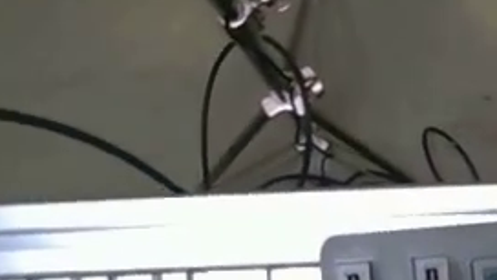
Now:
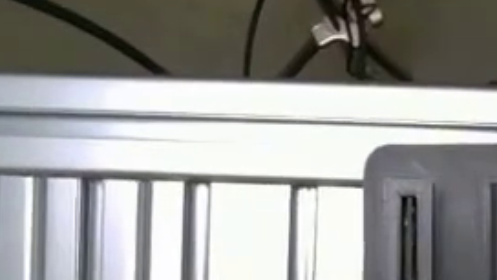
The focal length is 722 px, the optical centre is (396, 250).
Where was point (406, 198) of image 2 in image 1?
[351, 276]
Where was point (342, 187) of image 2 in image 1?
[305, 268]
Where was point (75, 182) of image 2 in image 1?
[103, 279]
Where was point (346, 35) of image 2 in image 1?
[292, 106]
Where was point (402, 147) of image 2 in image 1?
[346, 236]
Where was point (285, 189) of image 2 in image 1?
[262, 272]
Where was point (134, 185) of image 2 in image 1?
[148, 278]
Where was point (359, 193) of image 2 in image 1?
[317, 271]
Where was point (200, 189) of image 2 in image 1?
[197, 276]
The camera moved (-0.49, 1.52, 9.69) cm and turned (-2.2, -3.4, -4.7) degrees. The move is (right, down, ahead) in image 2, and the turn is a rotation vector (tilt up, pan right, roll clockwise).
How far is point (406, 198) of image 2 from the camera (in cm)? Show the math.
Same point in image 1: (351, 276)
Lens distortion: small
Without the rotation = (351, 276) rotated by (2.2, 3.4, 4.7) degrees = (393, 246)
Shift in y = 246 - 198 = 48 px
Pixels from centre = 246 - 250 = -4 px
Depth = (focal length * move down - pixels from centre * move ahead) / shift = (722 * 1.52 - (-4) * 9.69) / 48 = (1097.44 - (-38.76)) / 48 = 1136.2 / 48 = 23.7 cm
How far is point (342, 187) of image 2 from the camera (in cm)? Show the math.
Same point in image 1: (305, 268)
Lens distortion: small
Without the rotation = (305, 268) rotated by (2.2, 3.4, 4.7) degrees = (348, 235)
Shift in y = 235 - 187 = 48 px
Pixels from centre = 235 - 250 = -15 px
Depth = (focal length * move down - pixels from centre * move ahead) / shift = (722 * 1.52 - (-15) * 9.69) / 48 = (1097.44 - (-145.35)) / 48 = 1242.79 / 48 = 25.9 cm
